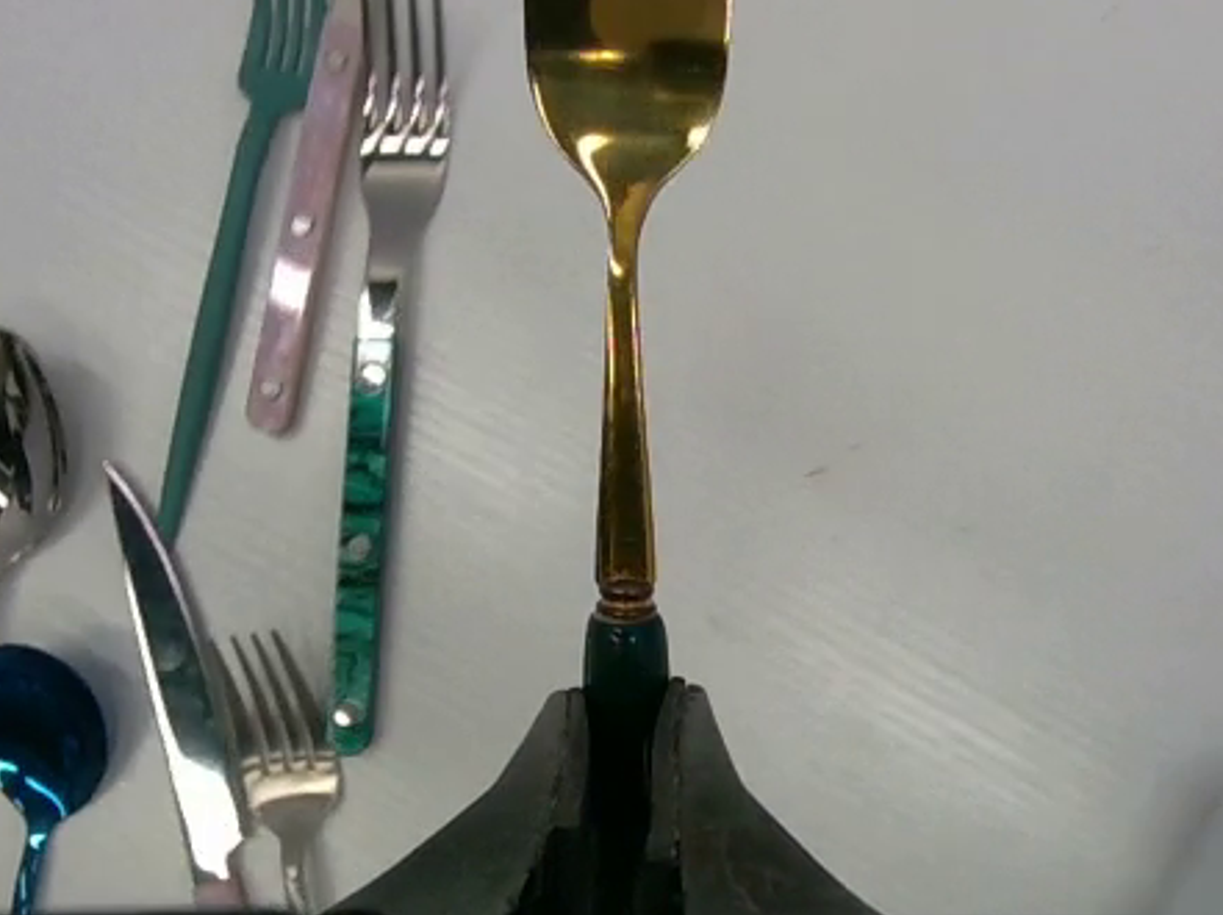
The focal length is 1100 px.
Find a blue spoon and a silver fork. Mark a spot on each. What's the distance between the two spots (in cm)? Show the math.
Blue spoon: at (37, 725), depth ≈ 27.9 cm
Silver fork: at (289, 766), depth ≈ 29.4 cm
Gap across the image ≈ 6.1 cm
Depth gap = 29.4 - 27.9 = 1.5 cm
Distance = √(gap across the image² + depth gap²) = √(6.1² + 1.5²) = 6.3 cm
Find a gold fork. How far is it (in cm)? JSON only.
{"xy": [628, 59], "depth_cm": 12.3}
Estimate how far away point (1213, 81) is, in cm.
29.0
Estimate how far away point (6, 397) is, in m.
0.272
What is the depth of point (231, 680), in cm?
29.5
